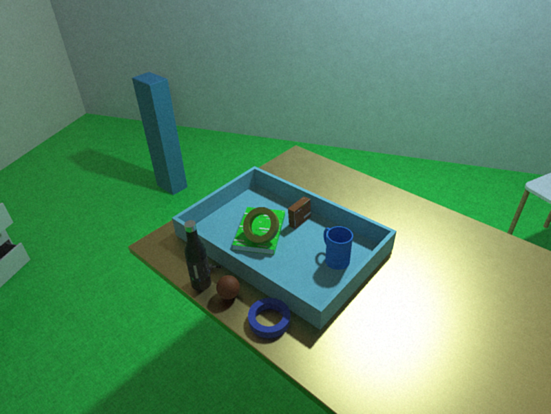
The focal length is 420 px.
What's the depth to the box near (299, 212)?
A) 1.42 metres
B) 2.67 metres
A
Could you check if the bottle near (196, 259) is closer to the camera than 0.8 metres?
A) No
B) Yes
A
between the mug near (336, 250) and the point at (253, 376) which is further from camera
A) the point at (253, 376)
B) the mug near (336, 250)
A
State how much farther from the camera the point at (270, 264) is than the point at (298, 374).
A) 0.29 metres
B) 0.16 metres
A
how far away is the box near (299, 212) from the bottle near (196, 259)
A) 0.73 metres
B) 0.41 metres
B
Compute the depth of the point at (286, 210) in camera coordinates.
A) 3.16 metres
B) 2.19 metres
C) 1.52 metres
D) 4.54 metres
C
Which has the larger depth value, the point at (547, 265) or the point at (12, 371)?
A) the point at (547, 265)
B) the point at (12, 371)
B
